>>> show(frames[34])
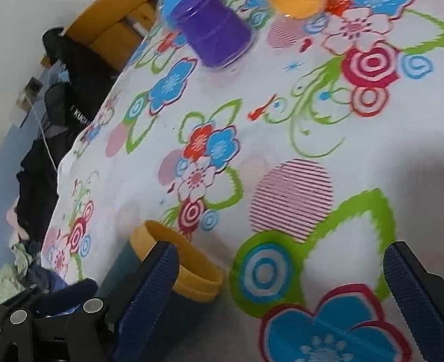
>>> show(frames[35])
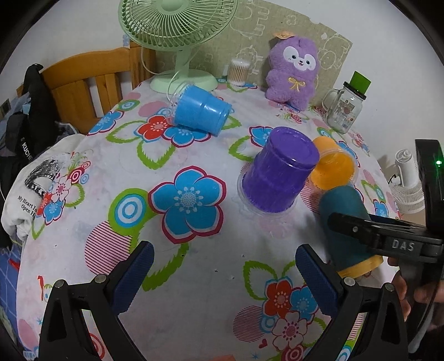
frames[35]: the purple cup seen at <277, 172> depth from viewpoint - 147 millimetres
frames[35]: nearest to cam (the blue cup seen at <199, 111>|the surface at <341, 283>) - The surface at <341, 283>
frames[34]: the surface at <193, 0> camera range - 257 millimetres
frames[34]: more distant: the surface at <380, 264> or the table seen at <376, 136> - The table seen at <376, 136>
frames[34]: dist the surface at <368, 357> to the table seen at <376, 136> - 134 millimetres
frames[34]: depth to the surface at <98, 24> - 850 millimetres
